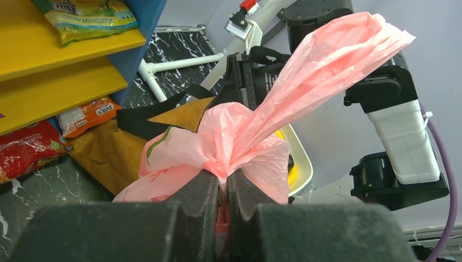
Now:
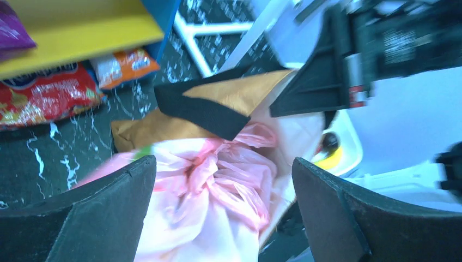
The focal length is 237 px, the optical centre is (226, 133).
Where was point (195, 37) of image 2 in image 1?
[156, 73]
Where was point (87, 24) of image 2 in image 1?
[50, 82]
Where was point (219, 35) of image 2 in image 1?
[178, 69]
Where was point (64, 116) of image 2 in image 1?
[27, 171]
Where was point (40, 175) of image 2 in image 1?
[5, 236]
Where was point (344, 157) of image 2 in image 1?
[299, 174]
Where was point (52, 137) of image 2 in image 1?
[15, 193]
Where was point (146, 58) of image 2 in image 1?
[110, 103]
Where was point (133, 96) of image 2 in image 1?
hidden
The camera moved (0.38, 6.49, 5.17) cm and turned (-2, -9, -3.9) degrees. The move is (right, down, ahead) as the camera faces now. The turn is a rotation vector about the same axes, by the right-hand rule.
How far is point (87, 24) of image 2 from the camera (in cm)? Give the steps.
In image 1: (50, 82)
Lens distortion: small
With the camera's turn undone = (50, 82) rotated by (2, 9, 3.9) degrees = (105, 69)
Disparity in y = 69 - 24 = 45 px
Pixels from centre = 69 - 133 = -64 px
Depth = (focal length * move down - pixels from centre * move ahead) / disparity = (237 * 6.49 - (-64) * 5.17) / 45 = (1538.13 - (-330.88)) / 45 = 1869.01 / 45 = 41.5 cm
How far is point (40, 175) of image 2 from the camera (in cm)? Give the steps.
In image 1: (5, 236)
Lens distortion: small
With the camera's turn undone = (5, 236) rotated by (2, 9, 3.9) degrees = (63, 203)
Disparity in y = 203 - 175 = 28 px
Pixels from centre = 203 - 133 = 70 px
Depth = (focal length * move down - pixels from centre * move ahead) / disparity = (237 * 6.49 - 70 * 5.17) / 28 = (1538.13 - 361.9) / 28 = 1176.23 / 28 = 42.0 cm
